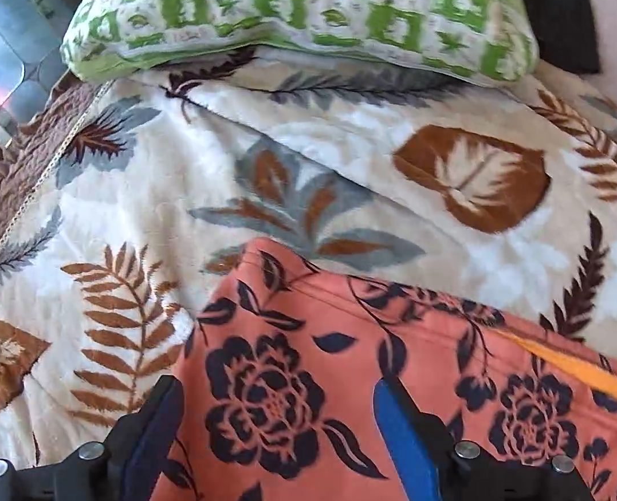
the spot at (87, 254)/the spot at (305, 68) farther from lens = The spot at (305, 68)
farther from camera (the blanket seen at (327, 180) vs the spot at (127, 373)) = The blanket seen at (327, 180)
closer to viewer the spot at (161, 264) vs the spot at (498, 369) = The spot at (498, 369)
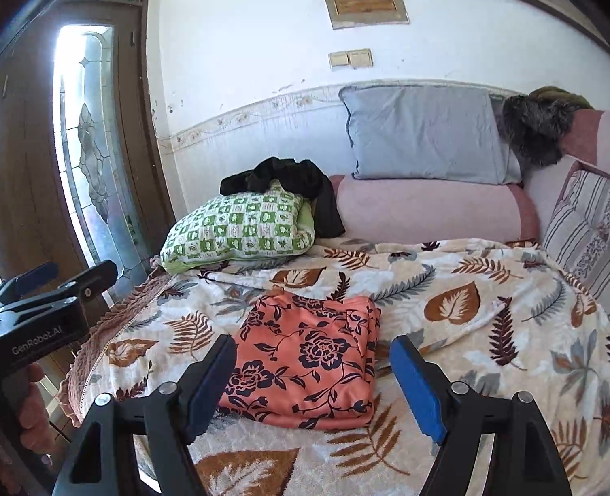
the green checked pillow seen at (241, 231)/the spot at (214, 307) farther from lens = The green checked pillow seen at (241, 231)
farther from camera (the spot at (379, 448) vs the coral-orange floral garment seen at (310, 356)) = The coral-orange floral garment seen at (310, 356)
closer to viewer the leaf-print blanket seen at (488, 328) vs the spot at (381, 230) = The leaf-print blanket seen at (488, 328)
